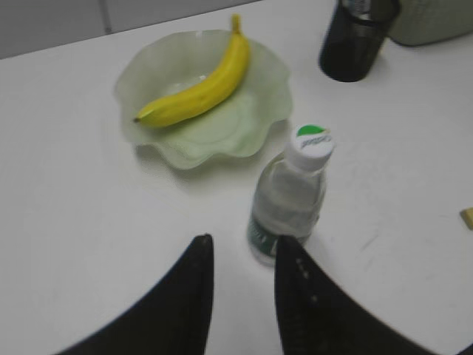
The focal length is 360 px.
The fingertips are 9.5 inches off the table.
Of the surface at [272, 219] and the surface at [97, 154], the surface at [97, 154] is lower.
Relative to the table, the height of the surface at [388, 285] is 0.0 inches.
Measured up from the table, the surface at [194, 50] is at 1.4 inches.
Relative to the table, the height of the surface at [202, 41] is 1.8 inches.
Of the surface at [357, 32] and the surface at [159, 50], the surface at [357, 32] is higher.
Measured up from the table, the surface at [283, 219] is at 3.9 inches.
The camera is 14.1 inches above the table.
